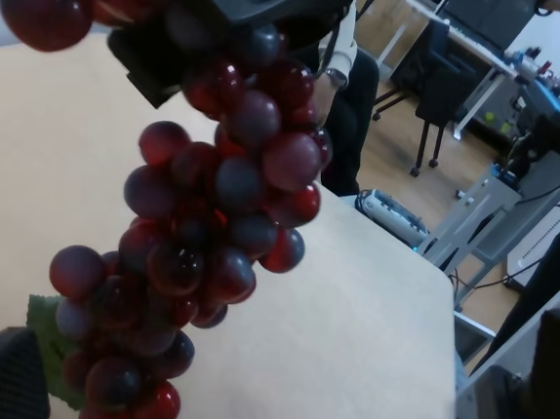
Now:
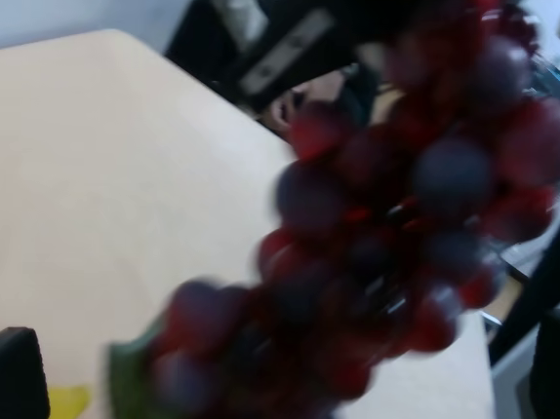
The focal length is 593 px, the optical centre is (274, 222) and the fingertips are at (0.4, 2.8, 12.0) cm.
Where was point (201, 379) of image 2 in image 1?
[79, 315]
